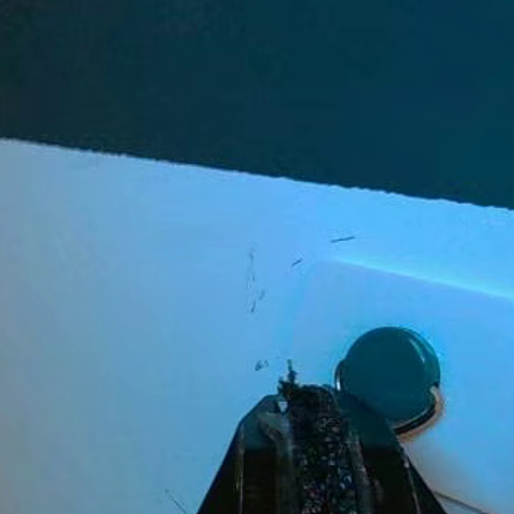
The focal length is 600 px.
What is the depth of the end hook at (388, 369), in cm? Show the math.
Physical size: about 2.0 cm
Opposite edges: (353, 342), (437, 406)
Apparent size = sqrt((437 - 353)^2 + (406 - 342)^2) = 106 px
Depth = focal length * physical size / apparent size = 600 * 2.0 / 106 = 11.3 cm
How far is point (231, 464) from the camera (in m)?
0.085
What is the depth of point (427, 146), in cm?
11.8
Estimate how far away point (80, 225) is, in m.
0.177
